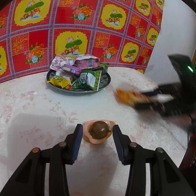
Is the red-and-yellow flowered sheet at 73,43 further away from the camera than point 87,95? Reply YES or NO.
YES.

Given 20 cm, is the small round sweet at 99,130 nearer the camera than that? Reply YES or NO.
YES.

Judging from the image, how far is the table at 25,113 from the small round sweet at 99,130?
14.0 cm.

Need depth of the table at 25,113 from the camera.
13.3 cm.

Between point 111,122 and point 71,56, which is further from where the shot was taken?
Point 71,56.

